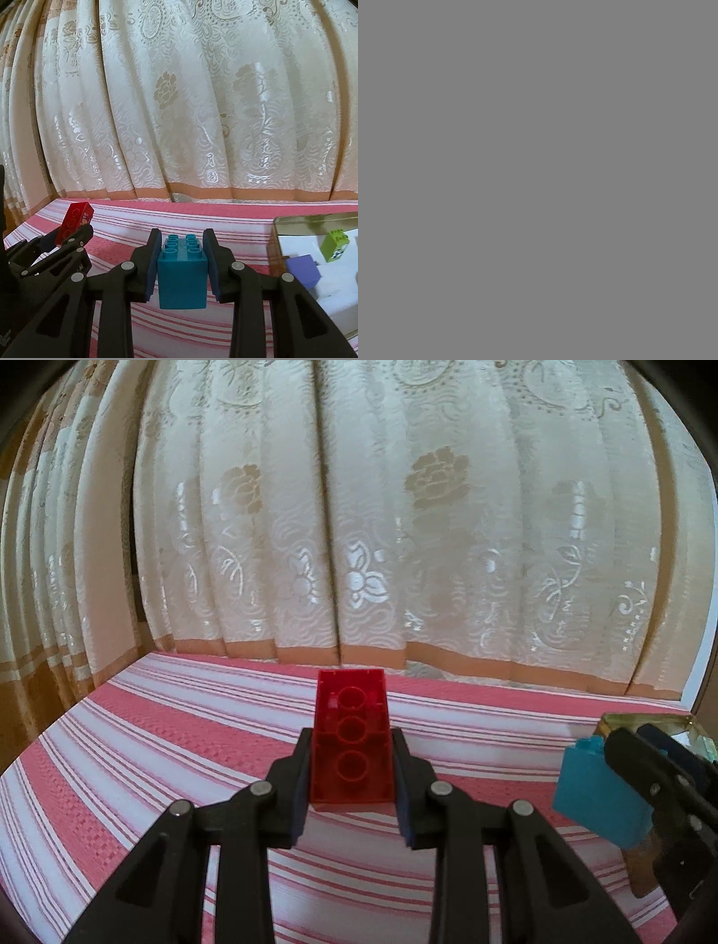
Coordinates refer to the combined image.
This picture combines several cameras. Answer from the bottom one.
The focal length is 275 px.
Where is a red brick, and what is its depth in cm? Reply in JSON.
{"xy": [351, 739], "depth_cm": 11.0}
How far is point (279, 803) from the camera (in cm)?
7.4
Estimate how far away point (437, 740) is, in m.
0.258
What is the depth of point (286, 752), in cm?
24.2
